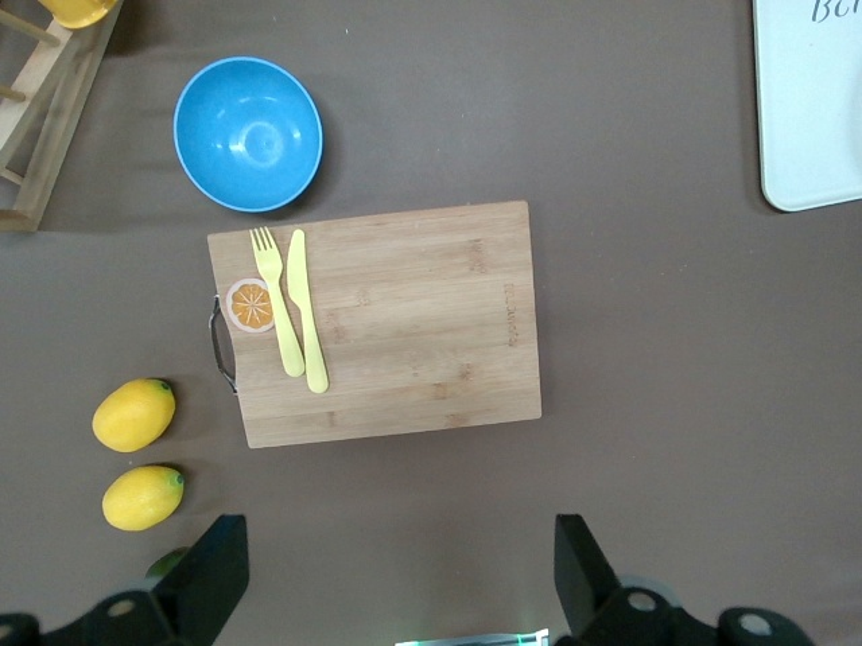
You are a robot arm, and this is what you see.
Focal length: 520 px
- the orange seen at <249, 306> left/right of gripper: Left.
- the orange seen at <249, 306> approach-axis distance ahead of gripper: 381 millimetres.
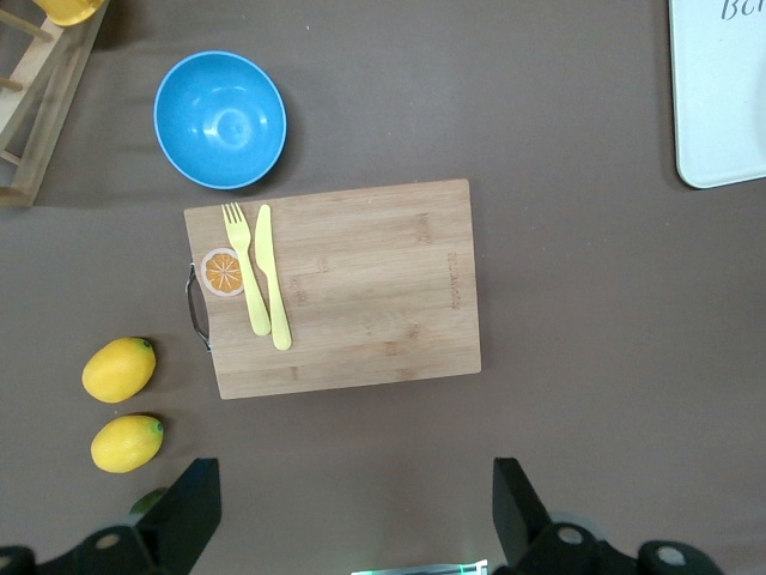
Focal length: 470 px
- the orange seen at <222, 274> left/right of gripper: Left.
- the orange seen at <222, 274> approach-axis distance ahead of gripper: 382 millimetres.
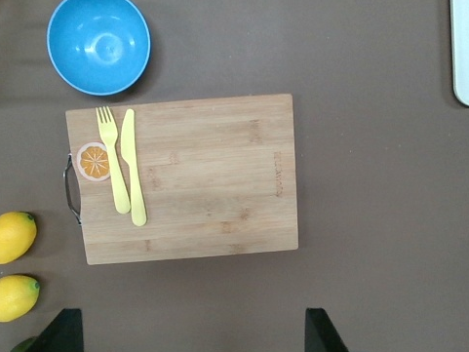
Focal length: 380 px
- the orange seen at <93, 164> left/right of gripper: Left.
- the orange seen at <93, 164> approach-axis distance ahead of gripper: 392 millimetres.
